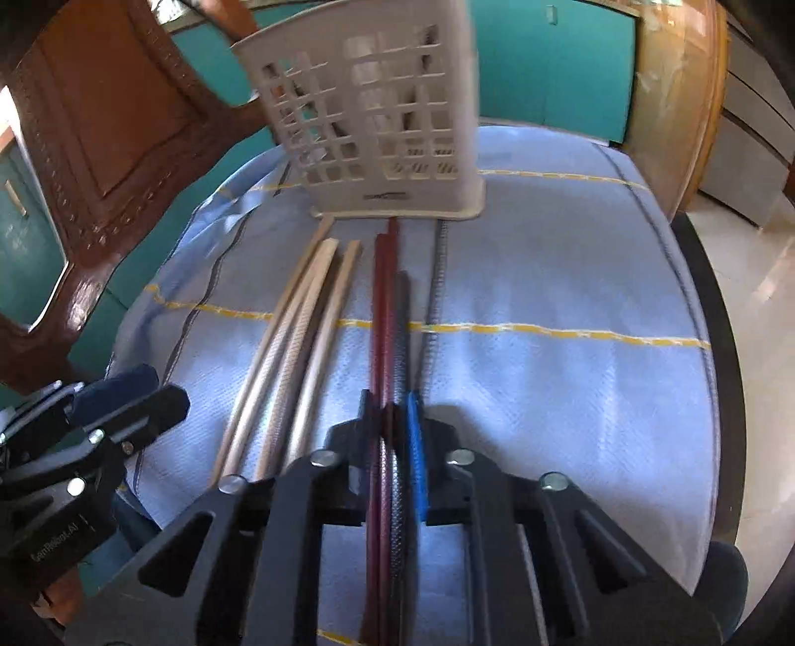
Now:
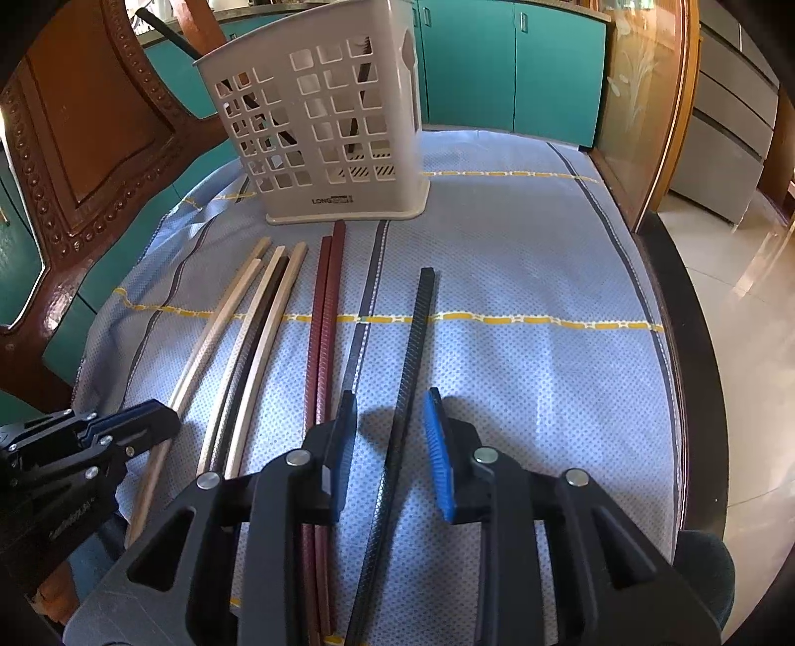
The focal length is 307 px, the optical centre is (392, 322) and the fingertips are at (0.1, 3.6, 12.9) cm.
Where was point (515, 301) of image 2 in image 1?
[581, 314]
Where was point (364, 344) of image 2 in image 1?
[431, 354]
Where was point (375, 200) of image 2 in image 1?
[432, 198]
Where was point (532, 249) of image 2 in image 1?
[592, 259]
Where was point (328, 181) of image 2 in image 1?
[384, 177]
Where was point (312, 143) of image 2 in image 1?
[368, 136]
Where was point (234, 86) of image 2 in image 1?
[280, 71]
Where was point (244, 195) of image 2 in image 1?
[283, 186]
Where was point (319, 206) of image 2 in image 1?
[370, 202]
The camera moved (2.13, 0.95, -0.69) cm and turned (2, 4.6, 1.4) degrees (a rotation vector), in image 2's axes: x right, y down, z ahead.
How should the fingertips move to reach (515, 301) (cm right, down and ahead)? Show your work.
Same point in image 1: (581, 314)
Lens distortion: too large to triangulate
Depth: about 15.0 cm
Right of the camera: about 6.4 cm
Down from the camera: about -1.1 cm
Offset = (right, down, depth) - fingertips = (6.4, -1.1, 15.0) - (0.1, 3.6, 12.9) = (6.3, -4.7, 2.1) cm
Between the fingers? no
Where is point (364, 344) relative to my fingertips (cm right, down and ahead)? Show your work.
Same point in image 1: (431, 354)
Lens distortion: small
Corrected for the turn = (431, 354) rotated by (-2, -4.6, -1.4) degrees = (407, 364)
Parallax in x = 407 - 364 = 43 px
Pixels from centre = 407 - 392 = 15 px
Depth = (focal length * move right - pixels from centre * move ahead) / parallax = (307 * 2.13 - 15 * (-0.69)) / 43 = (653.91 - (-10.35)) / 43 = 664.26 / 43 = 15.4 cm
Right of the camera = (x - centre x) * depth / focal length = (364 - 392) * 15.4 / 307 = -1.4 cm
Down from the camera = (y - centre y) * depth / focal length = (344 - 322) * 15.4 / 307 = 1.1 cm
Offset = (right, down, depth) - fingertips = (-1.4, 1.1, 15.4) - (0.1, 3.6, 12.9) = (-1.5, -2.5, 2.5) cm
Between the fingers? no
